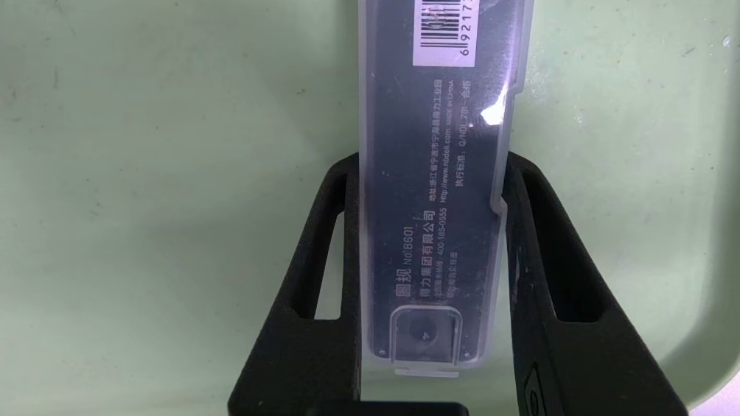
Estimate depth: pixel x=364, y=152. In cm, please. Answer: About 10.7 cm.
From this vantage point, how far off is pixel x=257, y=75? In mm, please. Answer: About 118 mm.
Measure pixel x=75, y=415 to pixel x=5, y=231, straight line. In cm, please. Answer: About 7.1 cm.
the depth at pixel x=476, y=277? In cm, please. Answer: About 11.6 cm.
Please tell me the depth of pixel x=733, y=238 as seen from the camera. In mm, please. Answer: About 127 mm.
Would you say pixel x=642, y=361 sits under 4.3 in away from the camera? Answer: Yes.
